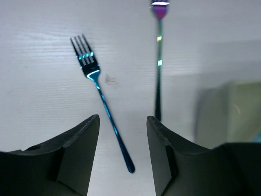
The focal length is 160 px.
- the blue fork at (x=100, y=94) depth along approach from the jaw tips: 7.0 cm
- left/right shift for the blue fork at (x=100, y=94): 3.6 cm to the left
